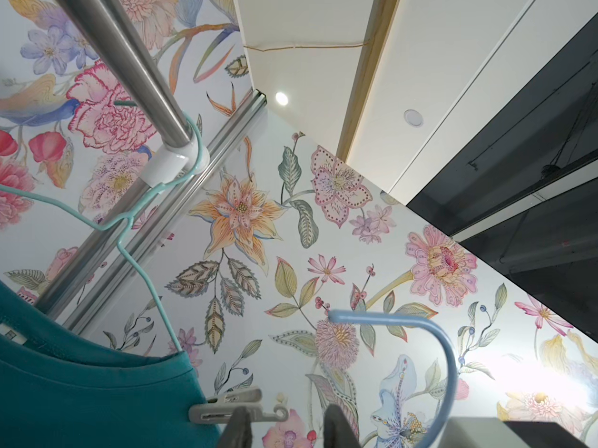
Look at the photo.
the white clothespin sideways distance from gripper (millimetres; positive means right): -59
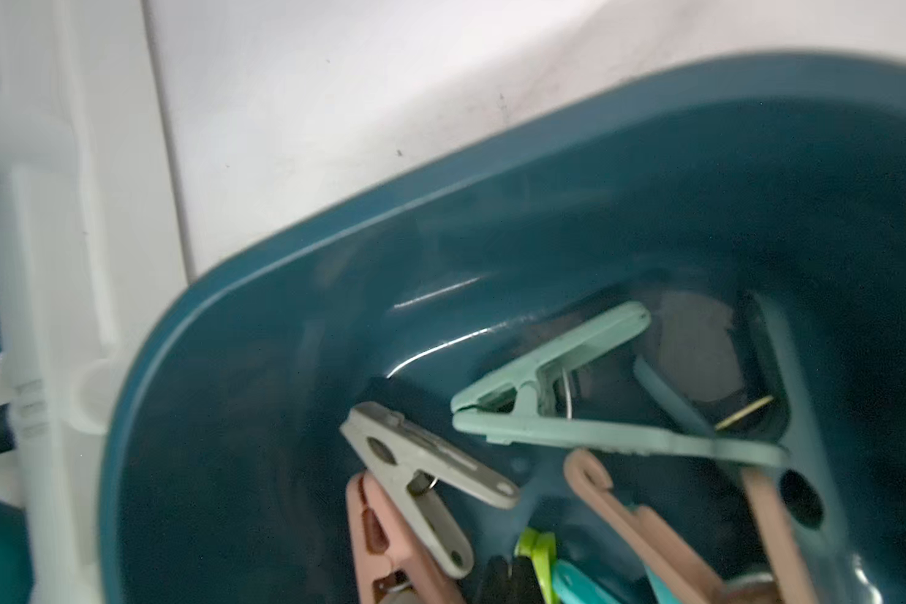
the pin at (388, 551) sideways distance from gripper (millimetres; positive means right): -35
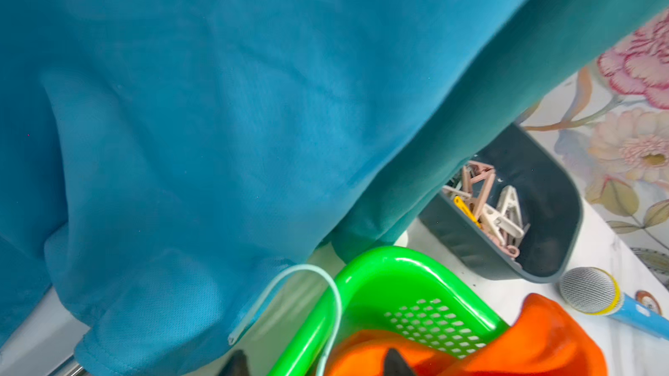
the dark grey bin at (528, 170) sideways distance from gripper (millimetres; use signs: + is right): +267
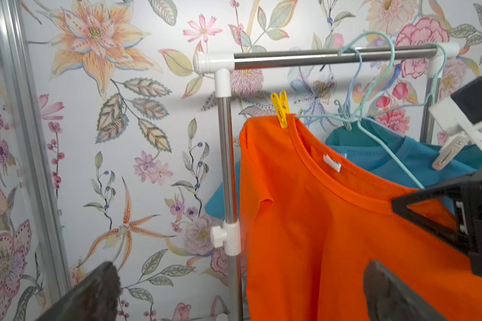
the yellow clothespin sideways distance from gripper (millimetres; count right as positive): +65
